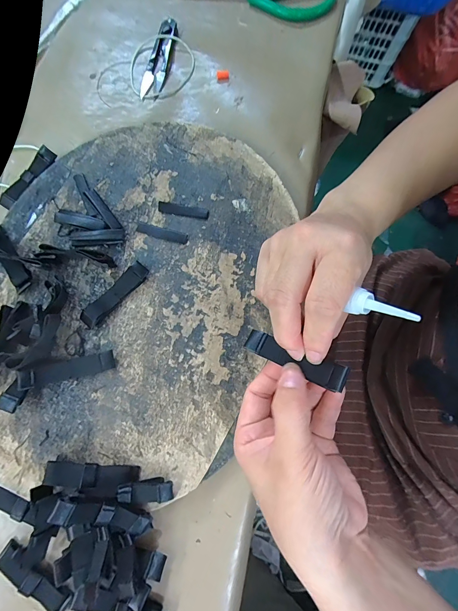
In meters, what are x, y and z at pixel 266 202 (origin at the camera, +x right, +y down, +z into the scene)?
(0.036, -0.098, 0.285)

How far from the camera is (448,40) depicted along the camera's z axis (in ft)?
2.832

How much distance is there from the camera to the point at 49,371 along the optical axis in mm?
240

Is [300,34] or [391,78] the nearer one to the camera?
[300,34]

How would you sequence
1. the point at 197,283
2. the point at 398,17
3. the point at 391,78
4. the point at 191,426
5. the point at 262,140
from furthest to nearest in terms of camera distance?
the point at 391,78
the point at 398,17
the point at 262,140
the point at 197,283
the point at 191,426

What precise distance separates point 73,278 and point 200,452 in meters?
0.185

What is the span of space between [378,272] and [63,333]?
1.250 feet

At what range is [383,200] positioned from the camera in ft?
0.749

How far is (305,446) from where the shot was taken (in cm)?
16.3

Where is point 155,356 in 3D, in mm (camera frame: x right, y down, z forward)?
(-62, 44, 254)

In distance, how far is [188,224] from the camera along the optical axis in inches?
10.95

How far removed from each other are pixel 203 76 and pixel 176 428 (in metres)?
0.358

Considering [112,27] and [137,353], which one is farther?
[112,27]

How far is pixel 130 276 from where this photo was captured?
25.8 cm

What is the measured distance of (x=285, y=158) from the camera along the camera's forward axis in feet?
1.003

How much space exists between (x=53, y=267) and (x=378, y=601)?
0.319 meters

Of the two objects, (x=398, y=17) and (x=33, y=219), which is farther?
(x=398, y=17)

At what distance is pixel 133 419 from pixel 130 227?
170mm

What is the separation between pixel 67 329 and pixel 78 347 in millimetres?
19

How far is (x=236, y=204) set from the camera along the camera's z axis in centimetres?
28.3

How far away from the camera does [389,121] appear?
3.592ft

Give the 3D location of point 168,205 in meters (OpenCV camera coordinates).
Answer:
(-0.057, -0.094, 0.279)

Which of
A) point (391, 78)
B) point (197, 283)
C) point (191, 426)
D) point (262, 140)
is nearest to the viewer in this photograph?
point (191, 426)
